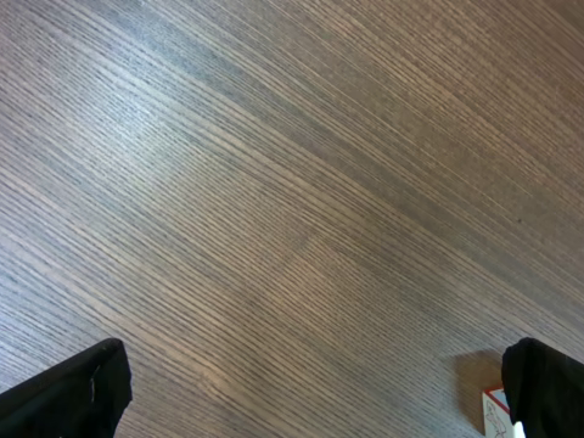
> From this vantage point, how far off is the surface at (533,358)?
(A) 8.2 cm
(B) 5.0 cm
A
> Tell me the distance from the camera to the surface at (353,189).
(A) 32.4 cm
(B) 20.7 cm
B
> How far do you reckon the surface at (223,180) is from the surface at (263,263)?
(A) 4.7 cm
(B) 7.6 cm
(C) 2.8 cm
A
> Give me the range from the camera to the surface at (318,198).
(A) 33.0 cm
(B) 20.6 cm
B
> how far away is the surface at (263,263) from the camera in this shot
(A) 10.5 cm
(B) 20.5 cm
B
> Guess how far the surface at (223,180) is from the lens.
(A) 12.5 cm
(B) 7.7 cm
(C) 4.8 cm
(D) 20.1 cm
D
